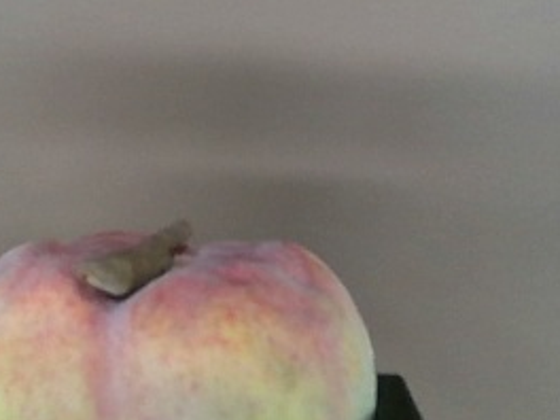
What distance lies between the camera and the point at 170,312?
0.114 m

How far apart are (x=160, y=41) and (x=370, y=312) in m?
0.147

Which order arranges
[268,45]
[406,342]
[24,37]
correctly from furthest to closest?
1. [406,342]
2. [268,45]
3. [24,37]

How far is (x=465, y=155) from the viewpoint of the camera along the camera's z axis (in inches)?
13.73

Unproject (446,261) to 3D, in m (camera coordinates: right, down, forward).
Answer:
(0.070, 0.021, 0.363)

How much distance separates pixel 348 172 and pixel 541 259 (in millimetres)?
98

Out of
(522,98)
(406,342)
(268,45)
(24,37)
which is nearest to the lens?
(24,37)

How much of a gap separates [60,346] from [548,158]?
287mm

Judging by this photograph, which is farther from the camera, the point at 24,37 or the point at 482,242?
the point at 482,242

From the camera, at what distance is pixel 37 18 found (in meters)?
0.293

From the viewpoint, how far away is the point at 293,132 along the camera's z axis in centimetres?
32.9

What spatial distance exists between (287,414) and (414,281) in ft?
0.835

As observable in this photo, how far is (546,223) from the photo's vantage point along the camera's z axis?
0.367 meters

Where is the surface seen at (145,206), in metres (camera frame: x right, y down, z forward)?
(-0.054, -0.002, 0.327)

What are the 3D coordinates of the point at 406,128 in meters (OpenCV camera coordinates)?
(0.051, -0.034, 0.339)

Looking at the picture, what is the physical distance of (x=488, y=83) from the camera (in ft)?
1.117

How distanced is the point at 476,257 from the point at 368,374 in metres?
0.244

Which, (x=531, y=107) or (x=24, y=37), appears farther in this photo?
(x=531, y=107)

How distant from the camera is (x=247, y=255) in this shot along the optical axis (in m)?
0.128

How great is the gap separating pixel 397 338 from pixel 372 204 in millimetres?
63

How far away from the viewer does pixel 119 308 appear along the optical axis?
4.52 inches

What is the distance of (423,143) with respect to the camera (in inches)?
13.50

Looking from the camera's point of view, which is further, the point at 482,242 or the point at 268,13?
the point at 482,242
